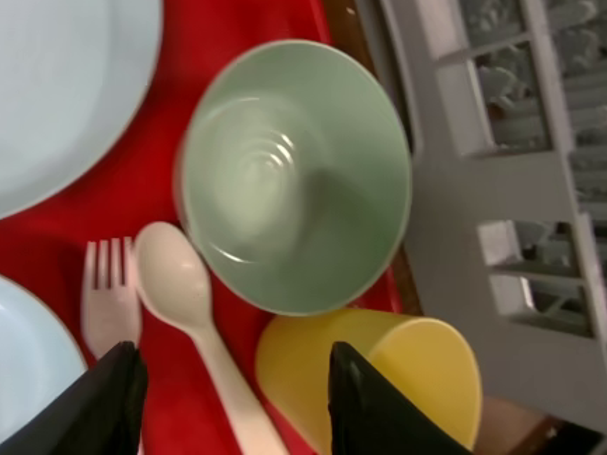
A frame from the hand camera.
| the cup at (415, 349) along-axis offset from fingertips | 7.4 centimetres |
| L/R offset from the gripper to the cup at (415, 349) | right by 7.6 centimetres |
